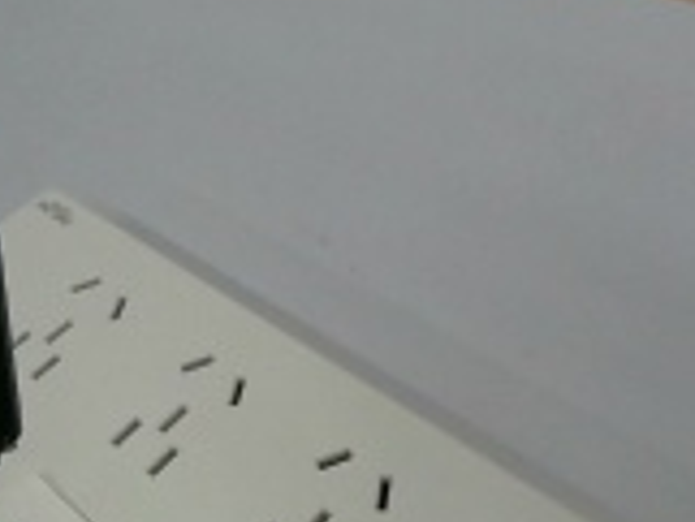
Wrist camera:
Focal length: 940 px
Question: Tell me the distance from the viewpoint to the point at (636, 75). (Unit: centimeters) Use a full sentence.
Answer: The camera is separated from the point at (636, 75) by 32.4 cm.

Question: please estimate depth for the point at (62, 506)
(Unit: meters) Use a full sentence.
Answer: The range from the camera to the point at (62, 506) is 0.206 m.

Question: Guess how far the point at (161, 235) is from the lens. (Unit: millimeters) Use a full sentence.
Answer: The camera sees the point at (161, 235) at a depth of 296 mm.

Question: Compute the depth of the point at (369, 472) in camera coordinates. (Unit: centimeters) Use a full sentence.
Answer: The z-distance from the camera to the point at (369, 472) is 20.5 cm.

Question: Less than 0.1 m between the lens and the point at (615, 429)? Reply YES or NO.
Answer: NO

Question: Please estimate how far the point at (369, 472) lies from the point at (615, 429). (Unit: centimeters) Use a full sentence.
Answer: In the real scene, the point at (369, 472) and the point at (615, 429) are separated by 6.7 cm, point to point.

